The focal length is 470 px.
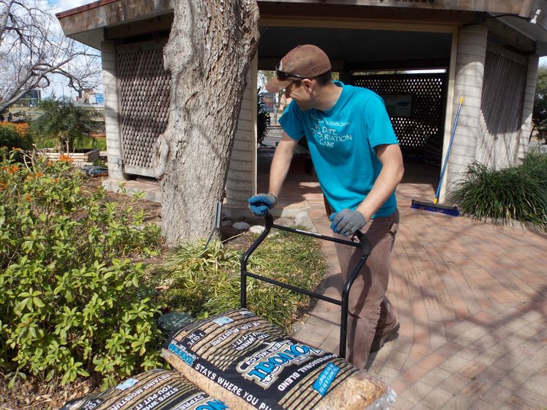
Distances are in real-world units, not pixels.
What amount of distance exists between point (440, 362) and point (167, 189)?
121 inches

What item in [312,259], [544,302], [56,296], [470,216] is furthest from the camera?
[470,216]

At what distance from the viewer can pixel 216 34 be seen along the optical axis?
437 cm

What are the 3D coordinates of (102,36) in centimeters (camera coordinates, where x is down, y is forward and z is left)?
(-320, 887, 323)

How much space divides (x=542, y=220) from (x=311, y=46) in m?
5.13

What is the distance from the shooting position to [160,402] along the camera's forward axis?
1822 mm

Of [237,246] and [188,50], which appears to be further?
[237,246]

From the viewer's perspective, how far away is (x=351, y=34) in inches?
424

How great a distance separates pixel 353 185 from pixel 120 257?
1.57 m

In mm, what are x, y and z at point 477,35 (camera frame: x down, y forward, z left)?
(-2428, 6699, -2926)

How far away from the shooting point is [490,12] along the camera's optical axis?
6402mm

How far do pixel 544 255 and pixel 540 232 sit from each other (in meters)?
1.02

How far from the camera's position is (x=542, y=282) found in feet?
14.2

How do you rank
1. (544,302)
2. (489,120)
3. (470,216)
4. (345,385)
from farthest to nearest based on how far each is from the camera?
1. (489,120)
2. (470,216)
3. (544,302)
4. (345,385)

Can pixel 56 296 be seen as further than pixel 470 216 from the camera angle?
No

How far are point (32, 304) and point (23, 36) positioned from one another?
16.2m

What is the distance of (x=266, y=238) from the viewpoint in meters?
5.34

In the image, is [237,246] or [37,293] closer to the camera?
[37,293]

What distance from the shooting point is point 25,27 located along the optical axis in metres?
15.5

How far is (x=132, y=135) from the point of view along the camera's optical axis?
8539mm

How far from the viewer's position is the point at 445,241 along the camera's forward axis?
17.9ft

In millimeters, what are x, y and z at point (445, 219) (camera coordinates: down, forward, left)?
(197, 6457, -2376)

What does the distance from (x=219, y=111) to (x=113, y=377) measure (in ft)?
9.38
